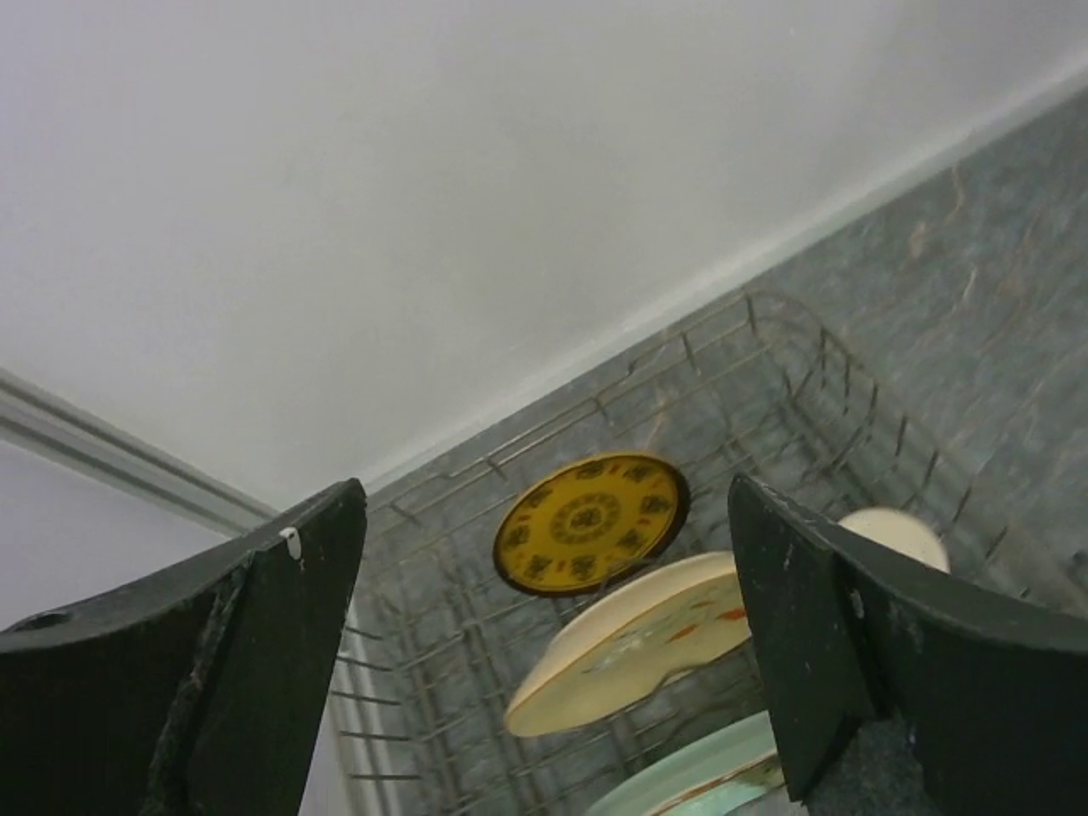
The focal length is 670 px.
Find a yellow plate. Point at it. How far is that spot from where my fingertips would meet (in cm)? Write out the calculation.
Where the fingertips would meet: at (546, 493), depth ≈ 14.9 cm
Yellow plate: at (609, 510), depth ≈ 49.5 cm
Forward = object depth - fingertip depth = 49.5 - 14.9 = 34.6 cm
Right of the fingertips ≈ 4.3 cm
Down from the fingertips ≈ 5.6 cm
Distance = √(forward² + right² + down²) = √(34.6² + 4.3² + 5.6²) = 35.3 cm
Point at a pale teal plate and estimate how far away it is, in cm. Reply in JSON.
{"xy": [726, 769], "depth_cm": 28.3}
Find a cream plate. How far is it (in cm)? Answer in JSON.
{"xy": [893, 527], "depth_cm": 35.1}
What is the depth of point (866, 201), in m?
0.625
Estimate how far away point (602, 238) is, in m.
0.566
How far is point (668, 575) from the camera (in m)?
0.347
